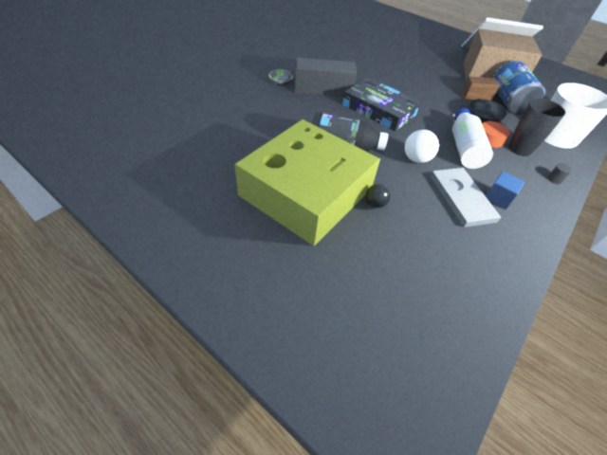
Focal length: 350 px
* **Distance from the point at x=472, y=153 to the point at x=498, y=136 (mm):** 106
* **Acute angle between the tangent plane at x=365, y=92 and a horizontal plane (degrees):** 0
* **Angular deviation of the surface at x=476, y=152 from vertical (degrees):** 0
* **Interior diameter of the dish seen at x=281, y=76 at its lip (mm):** 49
